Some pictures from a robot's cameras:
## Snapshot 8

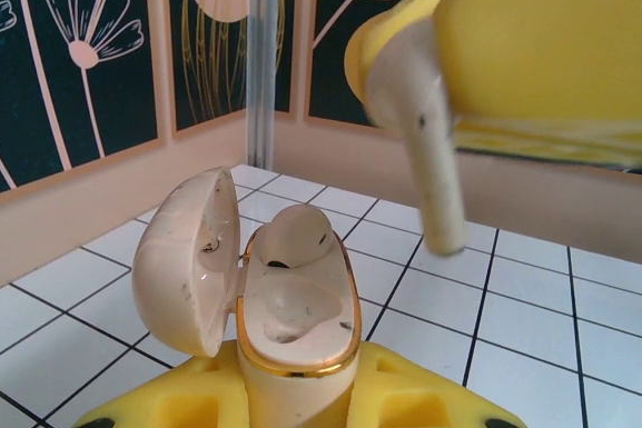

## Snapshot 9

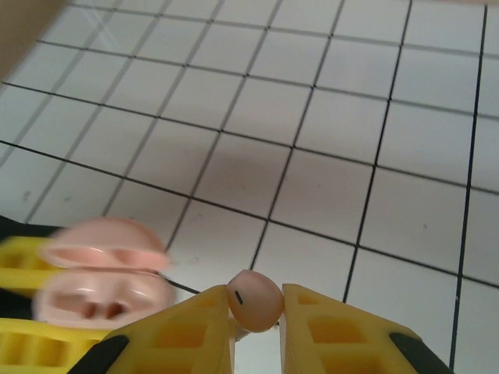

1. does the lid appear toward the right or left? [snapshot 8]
left
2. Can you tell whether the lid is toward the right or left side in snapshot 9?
left
